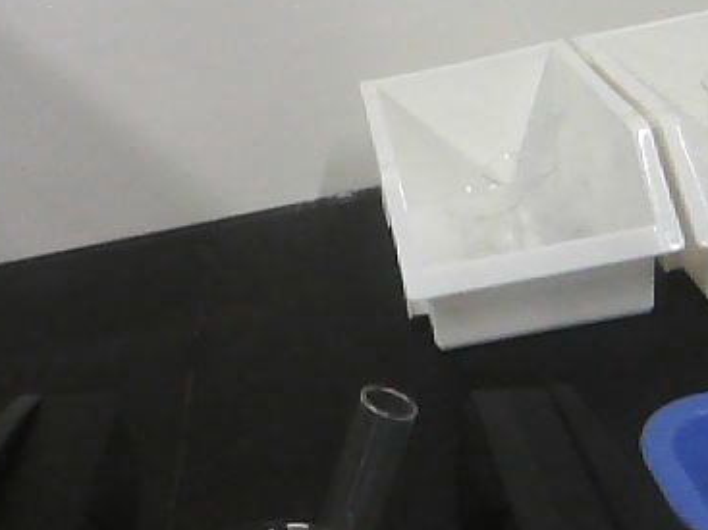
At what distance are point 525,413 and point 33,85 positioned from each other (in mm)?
721

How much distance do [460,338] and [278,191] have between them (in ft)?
0.949

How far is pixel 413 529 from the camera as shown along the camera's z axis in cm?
46.3

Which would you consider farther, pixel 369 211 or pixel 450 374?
pixel 369 211

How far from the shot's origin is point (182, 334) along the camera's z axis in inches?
25.96

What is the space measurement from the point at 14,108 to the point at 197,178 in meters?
0.161

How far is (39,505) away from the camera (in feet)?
0.294

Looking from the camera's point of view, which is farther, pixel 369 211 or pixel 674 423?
pixel 369 211

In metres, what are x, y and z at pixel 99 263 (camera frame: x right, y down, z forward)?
(-0.215, -0.001, 0.787)

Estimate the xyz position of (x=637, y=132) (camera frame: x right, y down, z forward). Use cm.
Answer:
(15.9, -7.5, 54.8)

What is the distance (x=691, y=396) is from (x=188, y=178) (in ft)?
1.551

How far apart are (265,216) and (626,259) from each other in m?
0.351

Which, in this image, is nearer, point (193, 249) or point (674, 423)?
point (674, 423)

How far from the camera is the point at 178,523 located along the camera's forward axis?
1.621ft

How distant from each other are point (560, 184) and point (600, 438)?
54.3 centimetres

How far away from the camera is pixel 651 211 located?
0.541 m

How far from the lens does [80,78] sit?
0.755 metres

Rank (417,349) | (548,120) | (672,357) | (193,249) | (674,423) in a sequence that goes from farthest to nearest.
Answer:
(193,249) → (548,120) → (417,349) → (672,357) → (674,423)

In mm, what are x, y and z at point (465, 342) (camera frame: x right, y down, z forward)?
(66, 46, 580)

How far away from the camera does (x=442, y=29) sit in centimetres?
75.7

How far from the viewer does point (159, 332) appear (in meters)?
0.668

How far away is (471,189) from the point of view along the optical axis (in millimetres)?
672

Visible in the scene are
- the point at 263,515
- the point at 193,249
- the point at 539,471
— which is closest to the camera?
the point at 539,471
